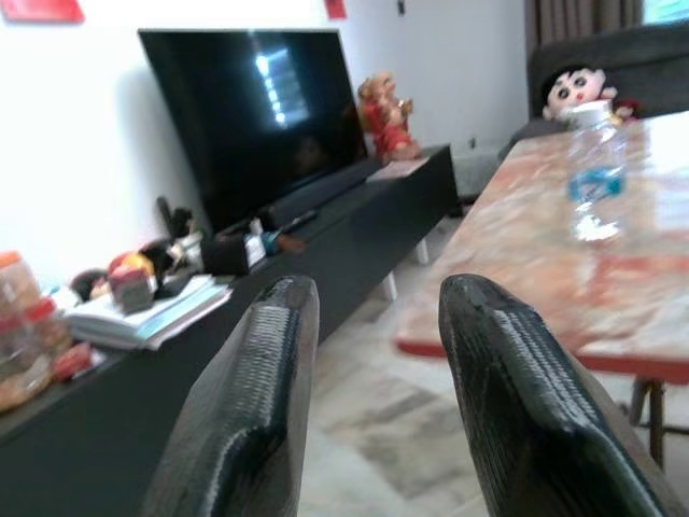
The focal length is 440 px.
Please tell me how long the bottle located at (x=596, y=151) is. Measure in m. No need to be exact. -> 0.14
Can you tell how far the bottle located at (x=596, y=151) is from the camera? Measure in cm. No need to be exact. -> 43
